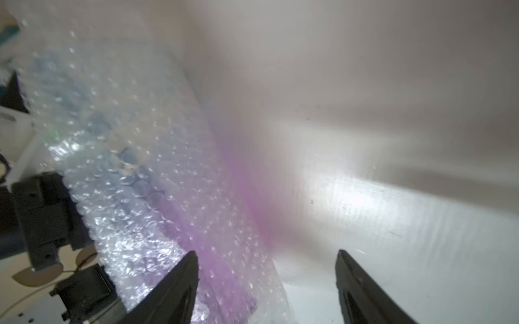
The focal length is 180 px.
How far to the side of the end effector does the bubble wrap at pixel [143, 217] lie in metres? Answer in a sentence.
Compared with the fingertips, the bubble wrap at pixel [143, 217] sits off to the side by 0.088 meters left.
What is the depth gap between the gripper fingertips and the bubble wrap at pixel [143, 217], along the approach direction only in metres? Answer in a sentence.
The approach-axis offset between the TCP and the bubble wrap at pixel [143, 217] is 0.039 meters.
